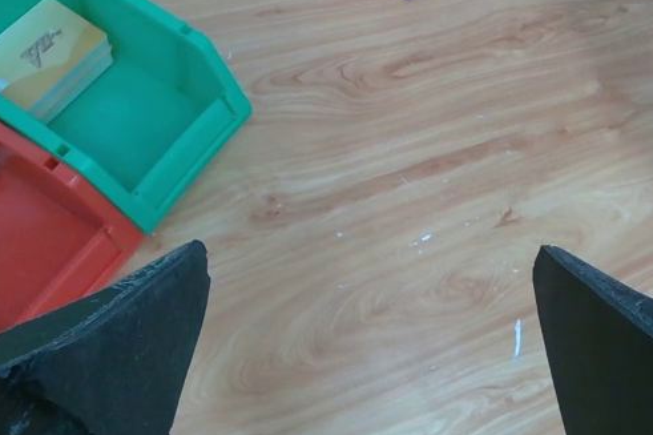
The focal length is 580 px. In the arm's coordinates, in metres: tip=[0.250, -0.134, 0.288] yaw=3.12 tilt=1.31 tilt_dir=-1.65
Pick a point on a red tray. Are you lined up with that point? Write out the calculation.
Red tray: at (39, 241)
Where the gripper would land if lowered vertically: (283, 372)
Error right in the image ≈ -0.172 m
Error up in the image ≈ 0.077 m
Image right, in the arm's axes = (cos(yaw), sin(yaw)) = (cos(3.12), sin(3.12)) = (-1.000, 0.022)
Image up, in the arm's axes = (-sin(yaw), cos(yaw)) = (-0.022, -1.000)
Move = error right · image right + error up · image up = -0.172 · (-1.000, 0.022) + 0.077 · (-0.022, -1.000) = (0.170, -0.081) m
Goal = tip + move = (0.250, -0.134) + (0.170, -0.081) = (0.420, -0.215) m
Distance to move = √(0.170² + (-0.081)²) = 0.188 m
Lined up (within 0.02 m)? 0.188 ≥ 0.02, so no
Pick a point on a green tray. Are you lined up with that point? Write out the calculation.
Green tray: at (148, 124)
Where the gripper would land if lowered vertically: (283, 372)
Error right in the image ≈ -0.116 m
Error up in the image ≈ 0.176 m
Image right, in the arm's axes = (cos(yaw), sin(yaw)) = (cos(3.12), sin(3.12)) = (-1.000, 0.022)
Image up, in the arm's axes = (-sin(yaw), cos(yaw)) = (-0.022, -1.000)
Move = error right · image right + error up · image up = -0.116 · (-1.000, 0.022) + 0.176 · (-0.022, -1.000) = (0.112, -0.179) m
Goal = tip + move = (0.250, -0.134) + (0.112, -0.179) = (0.362, -0.313) m
Distance to move = √(0.112² + (-0.179)²) = 0.211 m
Lined up (within 0.02 m)? 0.211 ≥ 0.02, so no
